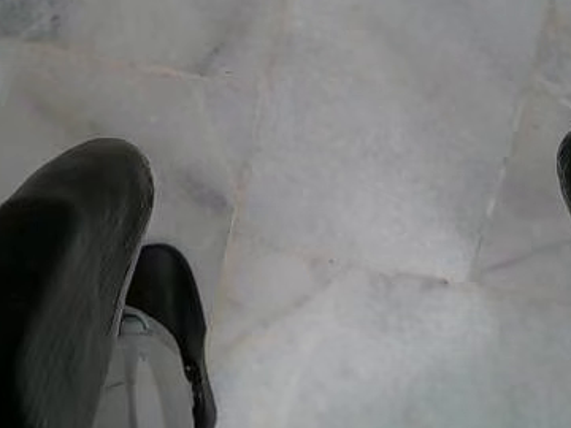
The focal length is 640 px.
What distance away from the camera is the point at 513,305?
662 mm

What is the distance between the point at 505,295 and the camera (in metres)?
0.66

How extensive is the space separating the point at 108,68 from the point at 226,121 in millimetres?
130

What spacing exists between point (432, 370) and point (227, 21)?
15.89 inches

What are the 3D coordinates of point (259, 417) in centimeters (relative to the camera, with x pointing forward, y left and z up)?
(65.4, 2.6, -20.0)

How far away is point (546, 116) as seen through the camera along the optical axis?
0.66 meters

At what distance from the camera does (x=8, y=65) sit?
62.2 centimetres

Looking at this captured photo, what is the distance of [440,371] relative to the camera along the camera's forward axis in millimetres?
661

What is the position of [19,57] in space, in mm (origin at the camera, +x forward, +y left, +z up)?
(622, 268, 157)

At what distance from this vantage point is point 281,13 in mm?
635

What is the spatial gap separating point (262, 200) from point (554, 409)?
1.168 ft

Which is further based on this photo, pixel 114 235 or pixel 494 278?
pixel 494 278

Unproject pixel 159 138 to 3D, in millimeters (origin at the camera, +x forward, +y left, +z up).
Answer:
(633, 126, 75)

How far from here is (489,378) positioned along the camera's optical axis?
664 mm

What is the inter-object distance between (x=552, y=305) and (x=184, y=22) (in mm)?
465

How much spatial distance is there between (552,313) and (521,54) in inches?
10.32

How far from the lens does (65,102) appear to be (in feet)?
2.06

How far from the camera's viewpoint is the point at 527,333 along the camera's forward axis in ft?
2.18

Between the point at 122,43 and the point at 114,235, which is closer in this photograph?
the point at 114,235

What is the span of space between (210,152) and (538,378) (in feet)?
1.30

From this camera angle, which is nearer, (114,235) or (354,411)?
(114,235)
